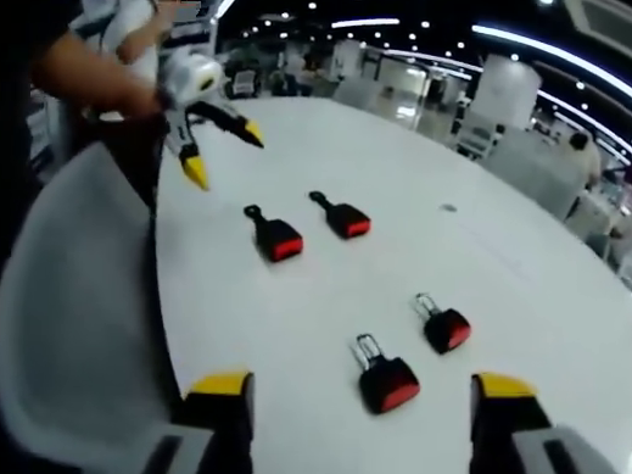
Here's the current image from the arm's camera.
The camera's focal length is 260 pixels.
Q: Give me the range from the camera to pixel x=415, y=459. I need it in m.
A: 0.16 m
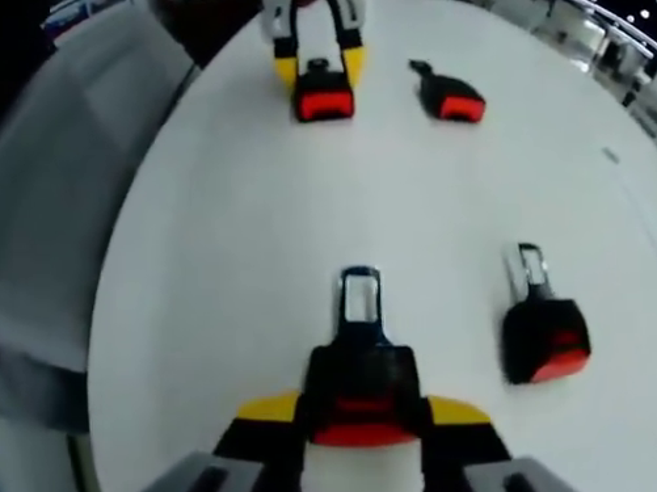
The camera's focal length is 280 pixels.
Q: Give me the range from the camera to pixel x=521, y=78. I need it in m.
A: 0.33 m
